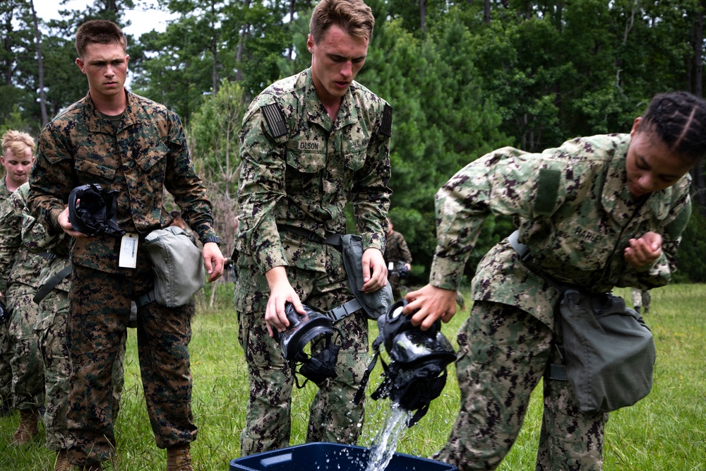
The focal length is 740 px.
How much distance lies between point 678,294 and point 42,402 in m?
18.6

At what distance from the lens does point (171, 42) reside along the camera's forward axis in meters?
40.0

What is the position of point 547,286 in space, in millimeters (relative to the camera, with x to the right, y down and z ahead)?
(833, 218, 3176)

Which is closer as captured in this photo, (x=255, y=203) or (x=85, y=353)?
(x=255, y=203)

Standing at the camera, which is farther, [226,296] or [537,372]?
[226,296]

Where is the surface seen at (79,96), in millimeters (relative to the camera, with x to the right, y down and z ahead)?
(-15409, -7834, 41781)

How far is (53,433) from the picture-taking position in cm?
482

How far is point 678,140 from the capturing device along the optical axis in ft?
8.65

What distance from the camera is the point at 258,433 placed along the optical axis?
3.53 m

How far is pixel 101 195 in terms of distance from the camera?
12.9 ft

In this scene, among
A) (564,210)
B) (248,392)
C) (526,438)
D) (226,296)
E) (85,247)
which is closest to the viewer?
(564,210)

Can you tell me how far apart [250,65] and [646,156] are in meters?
33.5

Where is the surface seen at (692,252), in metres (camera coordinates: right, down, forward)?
(13.42, 0.67, 29.28)

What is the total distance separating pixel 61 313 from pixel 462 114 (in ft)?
70.1

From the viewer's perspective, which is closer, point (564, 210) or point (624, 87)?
point (564, 210)

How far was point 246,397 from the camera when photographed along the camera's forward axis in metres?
6.28

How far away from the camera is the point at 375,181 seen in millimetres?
3879

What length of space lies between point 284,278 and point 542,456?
1499 mm

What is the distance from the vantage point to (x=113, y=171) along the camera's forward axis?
399cm

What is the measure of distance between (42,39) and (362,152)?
147 ft

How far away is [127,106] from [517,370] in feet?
8.27

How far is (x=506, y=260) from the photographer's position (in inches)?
129

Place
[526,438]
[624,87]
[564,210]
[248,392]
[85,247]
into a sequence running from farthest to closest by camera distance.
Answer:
[624,87] > [248,392] > [526,438] > [85,247] > [564,210]
